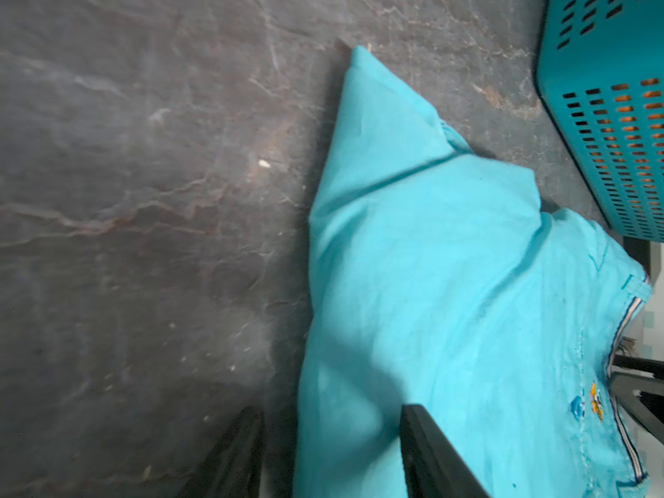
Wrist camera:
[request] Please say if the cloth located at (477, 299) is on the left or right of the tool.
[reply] right
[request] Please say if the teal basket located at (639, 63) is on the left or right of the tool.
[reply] right
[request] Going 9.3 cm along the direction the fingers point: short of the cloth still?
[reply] no
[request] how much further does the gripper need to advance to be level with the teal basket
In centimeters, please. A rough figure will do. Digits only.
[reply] 14
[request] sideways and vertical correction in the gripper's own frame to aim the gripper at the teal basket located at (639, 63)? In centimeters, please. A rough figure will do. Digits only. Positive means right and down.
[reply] [18, -11]
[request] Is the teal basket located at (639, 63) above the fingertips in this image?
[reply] yes
